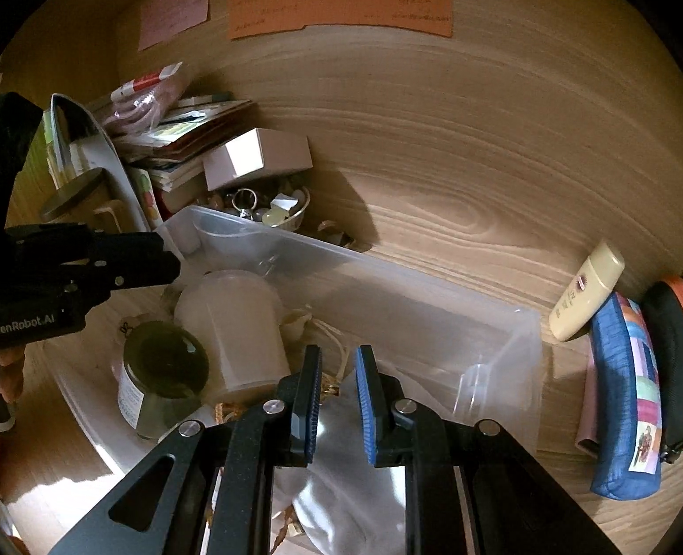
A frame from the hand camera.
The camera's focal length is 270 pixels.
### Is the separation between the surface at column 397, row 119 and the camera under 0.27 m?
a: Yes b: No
a: Yes

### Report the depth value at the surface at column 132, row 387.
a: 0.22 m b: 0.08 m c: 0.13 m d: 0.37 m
b: 0.08 m

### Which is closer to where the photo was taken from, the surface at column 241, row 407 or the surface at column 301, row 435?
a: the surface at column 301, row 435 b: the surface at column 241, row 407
a: the surface at column 301, row 435

